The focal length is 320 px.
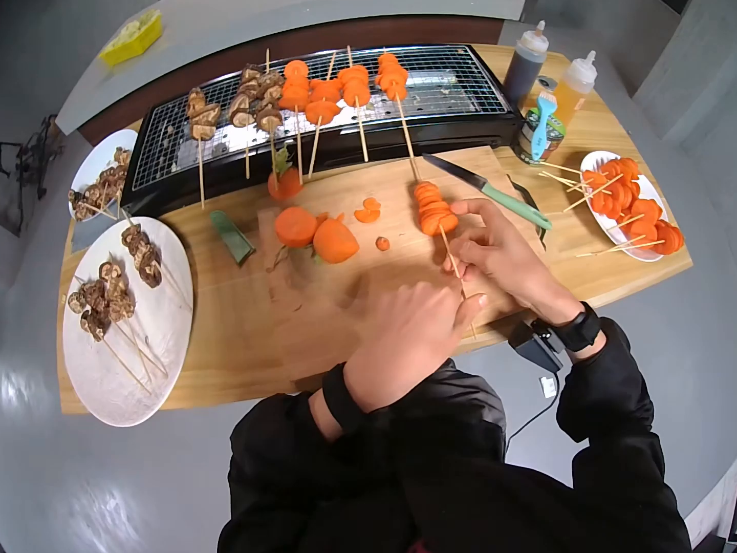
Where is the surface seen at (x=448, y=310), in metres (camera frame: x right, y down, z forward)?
(0.064, 0.027, 0.250)

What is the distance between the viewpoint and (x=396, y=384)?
9.18 inches

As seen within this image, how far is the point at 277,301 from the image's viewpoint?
1.135 feet

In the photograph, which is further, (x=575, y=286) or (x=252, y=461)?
(x=575, y=286)

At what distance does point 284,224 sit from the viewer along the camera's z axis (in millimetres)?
344

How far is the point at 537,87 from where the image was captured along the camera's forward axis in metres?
0.500

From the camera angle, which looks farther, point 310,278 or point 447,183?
point 447,183

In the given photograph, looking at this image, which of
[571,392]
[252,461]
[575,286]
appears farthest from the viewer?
[575,286]

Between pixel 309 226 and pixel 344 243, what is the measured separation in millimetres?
46

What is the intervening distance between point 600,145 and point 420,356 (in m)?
0.525

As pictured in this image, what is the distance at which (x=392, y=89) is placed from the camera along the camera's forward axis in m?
0.365

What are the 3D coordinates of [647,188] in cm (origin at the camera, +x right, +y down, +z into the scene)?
(46.8, -15.5, 36.1)

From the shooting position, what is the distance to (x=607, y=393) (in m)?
0.235

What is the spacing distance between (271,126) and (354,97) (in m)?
0.115

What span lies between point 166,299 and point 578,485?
608 millimetres

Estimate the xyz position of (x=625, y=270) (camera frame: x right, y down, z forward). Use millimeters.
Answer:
(385, -11, 357)

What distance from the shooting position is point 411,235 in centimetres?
36.7

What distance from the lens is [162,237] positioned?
37.9 cm

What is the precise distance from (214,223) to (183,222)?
0.066 m

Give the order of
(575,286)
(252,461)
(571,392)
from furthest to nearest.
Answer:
(575,286), (571,392), (252,461)

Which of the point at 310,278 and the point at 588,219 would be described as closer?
the point at 310,278

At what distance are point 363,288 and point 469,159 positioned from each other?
0.778 feet

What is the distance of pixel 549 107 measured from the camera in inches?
14.29
